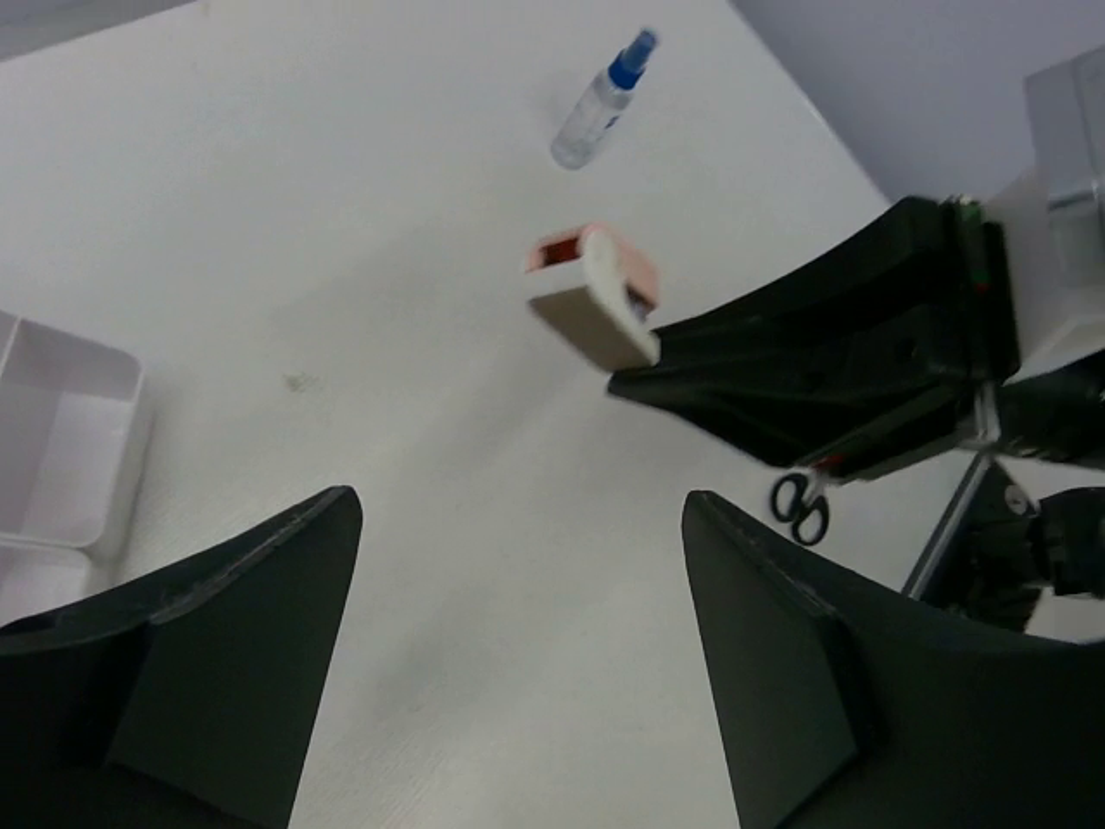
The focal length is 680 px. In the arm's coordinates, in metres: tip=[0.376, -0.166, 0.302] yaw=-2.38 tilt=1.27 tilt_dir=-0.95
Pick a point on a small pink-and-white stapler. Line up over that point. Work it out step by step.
Small pink-and-white stapler: pixel (612, 280)
Going straight down, the gripper lands at: (336, 606)
Error right in the image ~ 0.043 m
Error up in the image ~ 0.084 m
Image right, in the arm's axes = (cos(yaw), sin(yaw)) = (cos(-2.38), sin(-2.38)) = (-0.724, -0.690)
Image up, in the arm's axes = (-sin(yaw), cos(yaw)) = (0.690, -0.724)
Move = error right * image right + error up * image up = 0.043 * (-0.724, -0.690) + 0.084 * (0.690, -0.724) = (0.027, -0.090) m
Goal = tip + move = (0.376, -0.166) + (0.027, -0.090) = (0.403, -0.256) m
Distance to move = sqrt(0.027**2 + (-0.090)**2) = 0.094 m
Lined up to begin with (within 0.02 m)? 0.094 >= 0.02, so no
